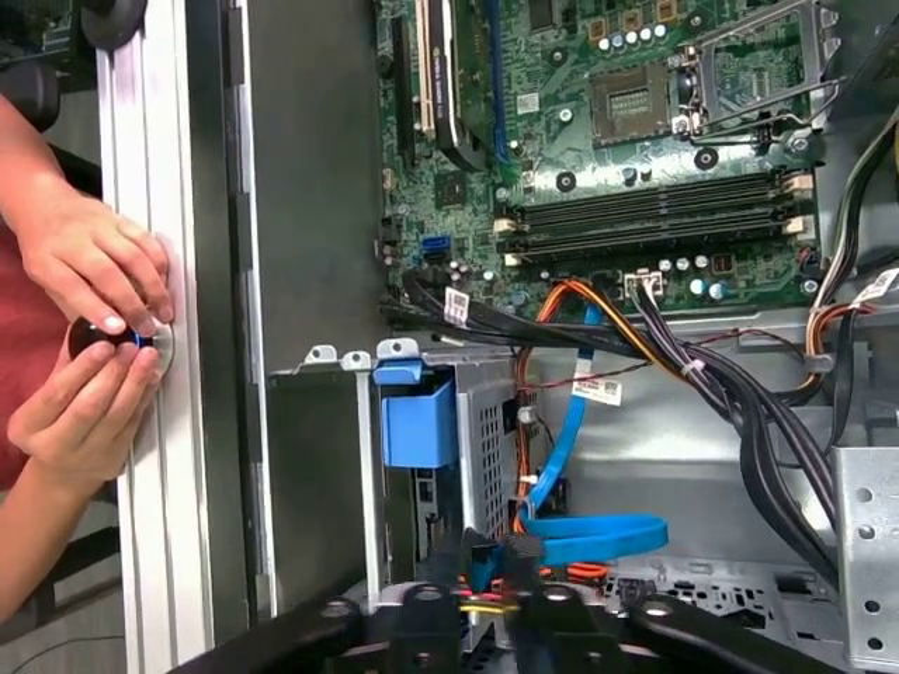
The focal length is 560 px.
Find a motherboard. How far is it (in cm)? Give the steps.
Position in the image: (544, 160)
Opposite edges: (384, 158), (821, 158)
Size in pixels = 821 - 384 = 437 px
True size ~ 25.2 cm
Depth = focal length * true size / size in pixels = 560 * 25.2 / 437 = 32.3 cm
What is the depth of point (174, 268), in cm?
46.9
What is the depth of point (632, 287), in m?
0.29
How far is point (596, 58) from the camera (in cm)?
32.1
